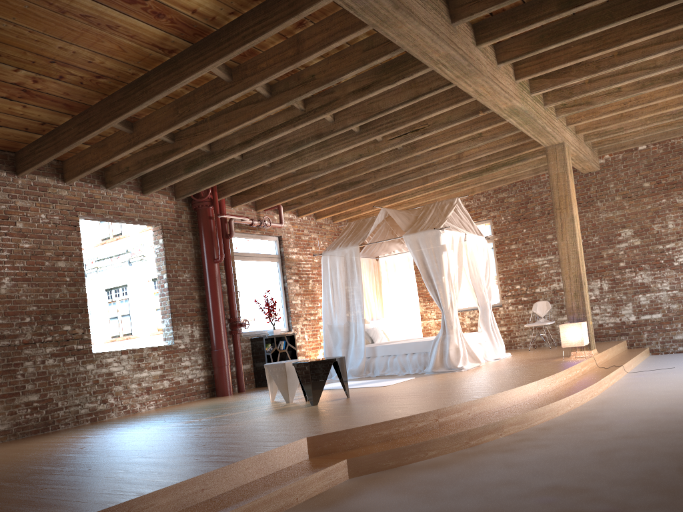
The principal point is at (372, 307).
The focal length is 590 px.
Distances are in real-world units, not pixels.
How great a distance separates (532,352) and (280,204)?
522 centimetres

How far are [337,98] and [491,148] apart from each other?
3.55 m

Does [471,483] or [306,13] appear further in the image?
[306,13]

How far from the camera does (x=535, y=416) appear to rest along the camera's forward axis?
5453mm

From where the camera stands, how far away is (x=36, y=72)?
212 inches

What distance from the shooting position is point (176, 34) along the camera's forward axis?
203 inches

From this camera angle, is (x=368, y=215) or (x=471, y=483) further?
(x=368, y=215)

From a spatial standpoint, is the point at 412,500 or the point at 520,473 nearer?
the point at 412,500

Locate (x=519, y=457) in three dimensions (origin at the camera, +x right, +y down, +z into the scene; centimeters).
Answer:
(110, 111, 435)

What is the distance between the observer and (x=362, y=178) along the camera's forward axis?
393 inches

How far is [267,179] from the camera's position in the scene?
8.80 metres

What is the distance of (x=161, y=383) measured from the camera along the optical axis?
8.43 meters

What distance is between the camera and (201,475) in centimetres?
363

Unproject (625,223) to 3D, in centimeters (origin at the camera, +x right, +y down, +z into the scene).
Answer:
(458, -151, 1057)

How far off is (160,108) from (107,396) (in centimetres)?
374

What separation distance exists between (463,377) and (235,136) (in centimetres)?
426

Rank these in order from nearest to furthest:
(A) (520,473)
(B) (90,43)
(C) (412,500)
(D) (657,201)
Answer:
(C) (412,500) < (A) (520,473) < (B) (90,43) < (D) (657,201)

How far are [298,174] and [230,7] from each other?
4.34m

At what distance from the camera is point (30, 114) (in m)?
6.17

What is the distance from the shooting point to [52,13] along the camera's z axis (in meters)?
4.61

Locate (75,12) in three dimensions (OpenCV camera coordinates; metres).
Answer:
(-2.34, -2.32, 4.64)

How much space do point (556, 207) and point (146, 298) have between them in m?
20.9

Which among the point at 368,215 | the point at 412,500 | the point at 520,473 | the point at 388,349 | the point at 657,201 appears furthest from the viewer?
the point at 368,215
